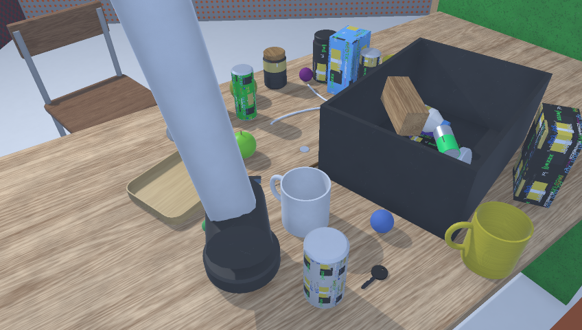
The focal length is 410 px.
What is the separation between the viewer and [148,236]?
2.486 ft

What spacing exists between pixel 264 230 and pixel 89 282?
328 millimetres

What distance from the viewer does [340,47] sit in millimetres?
1039

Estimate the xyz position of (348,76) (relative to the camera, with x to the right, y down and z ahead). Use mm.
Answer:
(151, -230, 1070)

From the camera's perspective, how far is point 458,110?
3.357ft

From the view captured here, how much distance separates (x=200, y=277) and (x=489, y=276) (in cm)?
47.6

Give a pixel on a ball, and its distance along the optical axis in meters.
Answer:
(305, 74), 1.163 meters

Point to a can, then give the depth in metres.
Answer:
(324, 267), 0.567 metres

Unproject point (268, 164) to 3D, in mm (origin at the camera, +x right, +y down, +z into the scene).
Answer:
(-49, -1, 908)

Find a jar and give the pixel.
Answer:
(274, 67)

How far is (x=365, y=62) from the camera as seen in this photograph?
3.367 ft

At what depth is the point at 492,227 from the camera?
0.713 m

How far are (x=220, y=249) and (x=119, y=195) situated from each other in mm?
354

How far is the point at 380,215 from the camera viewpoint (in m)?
0.730

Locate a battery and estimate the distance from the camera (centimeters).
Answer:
[446, 141], 72.4 centimeters

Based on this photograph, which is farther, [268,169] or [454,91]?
[454,91]

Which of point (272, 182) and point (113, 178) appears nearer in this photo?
point (272, 182)

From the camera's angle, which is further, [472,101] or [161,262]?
[472,101]

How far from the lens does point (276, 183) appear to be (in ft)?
2.827

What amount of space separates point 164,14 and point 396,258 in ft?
1.751

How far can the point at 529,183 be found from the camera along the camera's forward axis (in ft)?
2.542
